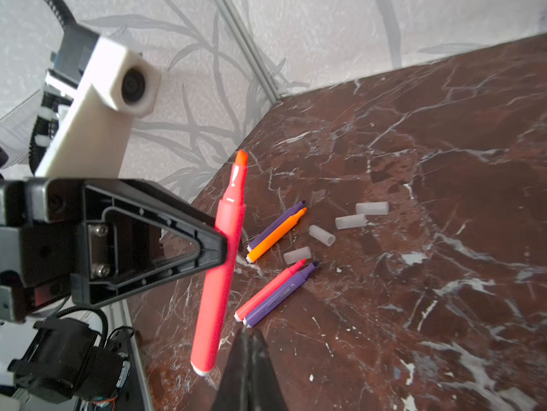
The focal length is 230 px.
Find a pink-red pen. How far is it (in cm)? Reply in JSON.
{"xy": [229, 218], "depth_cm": 12.4}
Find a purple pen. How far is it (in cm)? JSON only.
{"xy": [266, 306], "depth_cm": 30.5}
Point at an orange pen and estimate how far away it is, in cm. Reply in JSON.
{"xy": [293, 219], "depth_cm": 37.5}
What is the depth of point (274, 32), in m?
0.648
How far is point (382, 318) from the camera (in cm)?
23.2
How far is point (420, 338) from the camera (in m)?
0.206
